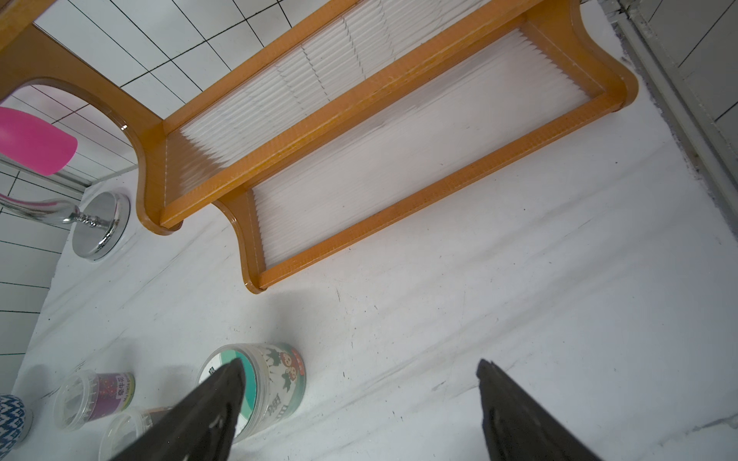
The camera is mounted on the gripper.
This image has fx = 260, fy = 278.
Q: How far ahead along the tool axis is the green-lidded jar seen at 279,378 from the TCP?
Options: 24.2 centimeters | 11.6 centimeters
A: 11.6 centimeters
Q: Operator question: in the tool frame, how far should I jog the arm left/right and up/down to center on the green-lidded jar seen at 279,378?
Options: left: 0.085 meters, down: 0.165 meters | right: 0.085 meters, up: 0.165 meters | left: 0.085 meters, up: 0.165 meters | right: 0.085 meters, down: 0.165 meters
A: left: 0.085 meters, down: 0.165 meters
